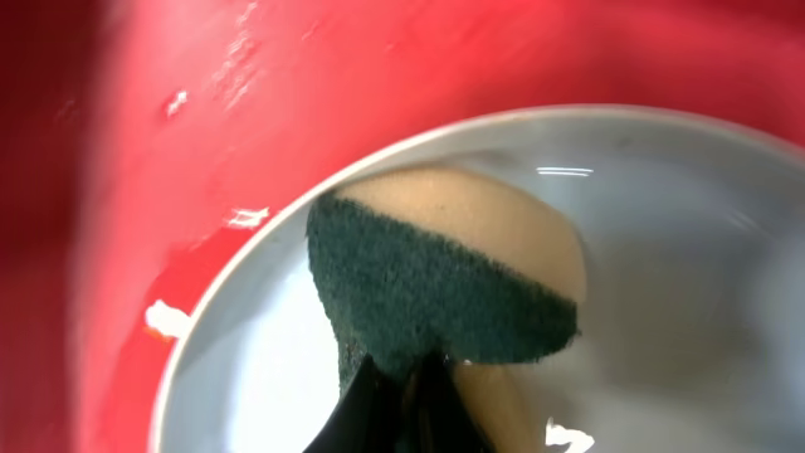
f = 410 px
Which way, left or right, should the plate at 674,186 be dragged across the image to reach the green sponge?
Left.
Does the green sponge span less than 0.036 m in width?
No.
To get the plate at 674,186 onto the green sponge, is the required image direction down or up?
Down.
